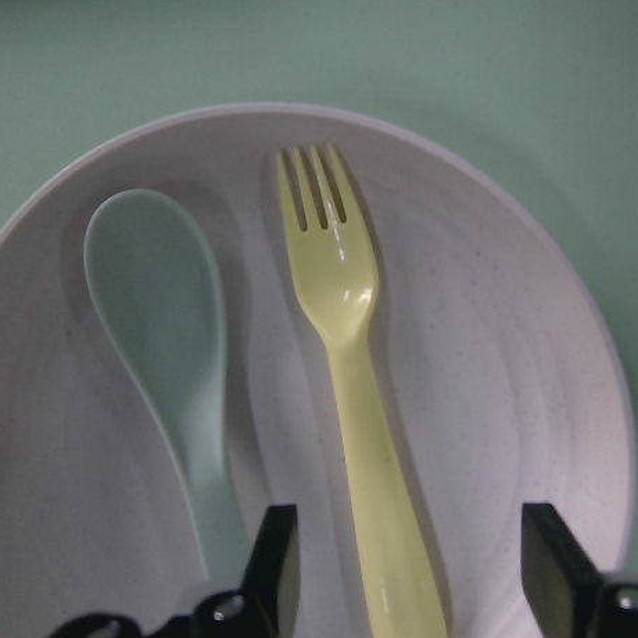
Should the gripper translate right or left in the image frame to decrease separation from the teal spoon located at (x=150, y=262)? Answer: left
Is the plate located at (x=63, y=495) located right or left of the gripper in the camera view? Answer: left
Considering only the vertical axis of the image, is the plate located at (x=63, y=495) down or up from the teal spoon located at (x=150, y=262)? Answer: down
